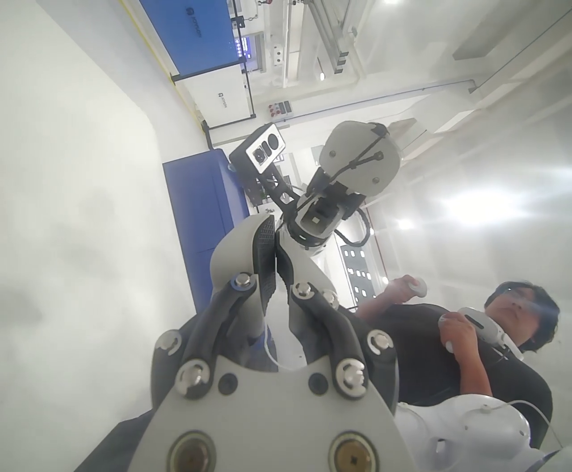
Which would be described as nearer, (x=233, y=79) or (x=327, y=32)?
(x=233, y=79)

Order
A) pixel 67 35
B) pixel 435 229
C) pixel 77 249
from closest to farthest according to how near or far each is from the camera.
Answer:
pixel 77 249, pixel 67 35, pixel 435 229

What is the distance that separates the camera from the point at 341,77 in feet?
14.944

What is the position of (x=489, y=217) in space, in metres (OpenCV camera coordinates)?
(5.387, -0.470, 5.134)

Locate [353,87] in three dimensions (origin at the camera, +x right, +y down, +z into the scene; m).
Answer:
(1.647, -3.270, 4.580)

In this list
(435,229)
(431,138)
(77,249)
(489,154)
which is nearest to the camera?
(77,249)

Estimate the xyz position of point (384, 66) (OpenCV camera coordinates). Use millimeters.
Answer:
(2677, -4249, 5119)

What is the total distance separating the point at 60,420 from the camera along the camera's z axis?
0.181m

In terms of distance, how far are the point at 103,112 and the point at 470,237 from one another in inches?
301.72

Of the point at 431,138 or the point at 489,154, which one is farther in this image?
the point at 431,138

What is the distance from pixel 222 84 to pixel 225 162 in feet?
11.862

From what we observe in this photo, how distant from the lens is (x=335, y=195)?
0.655 feet

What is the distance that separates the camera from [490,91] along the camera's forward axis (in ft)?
14.147

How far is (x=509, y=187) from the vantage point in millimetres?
4632

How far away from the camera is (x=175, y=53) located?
276.9 centimetres

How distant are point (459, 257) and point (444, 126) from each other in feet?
11.917

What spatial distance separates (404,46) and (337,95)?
220.5 centimetres

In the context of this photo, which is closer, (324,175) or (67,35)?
(324,175)

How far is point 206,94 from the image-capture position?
3626mm

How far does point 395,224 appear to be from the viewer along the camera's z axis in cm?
803.1

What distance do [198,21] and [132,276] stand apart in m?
3.496

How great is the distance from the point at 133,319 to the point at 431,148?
8.119m

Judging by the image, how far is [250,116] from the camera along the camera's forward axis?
450.8cm
